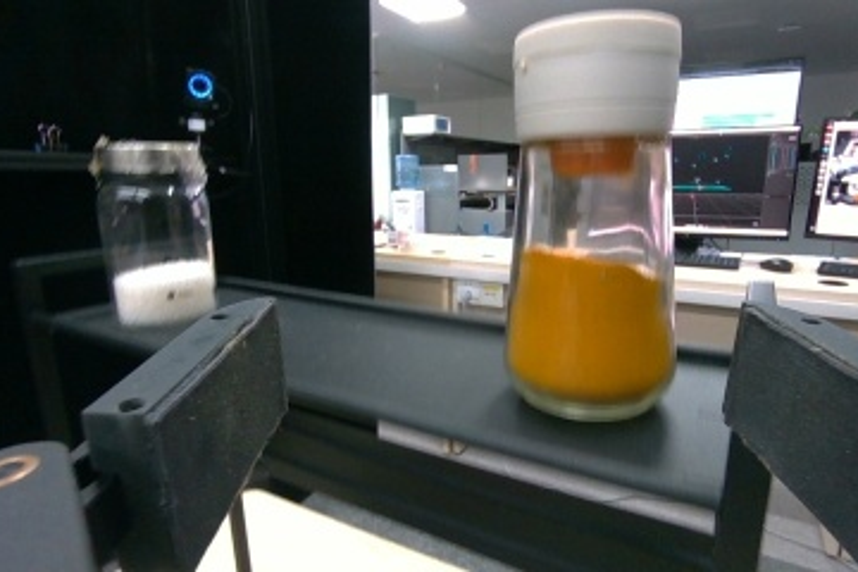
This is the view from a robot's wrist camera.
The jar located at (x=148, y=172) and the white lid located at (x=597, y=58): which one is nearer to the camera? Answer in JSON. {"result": "white lid"}
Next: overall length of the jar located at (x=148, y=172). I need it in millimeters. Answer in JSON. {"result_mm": 96}
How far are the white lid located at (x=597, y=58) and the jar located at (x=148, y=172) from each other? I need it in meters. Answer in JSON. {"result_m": 0.235}
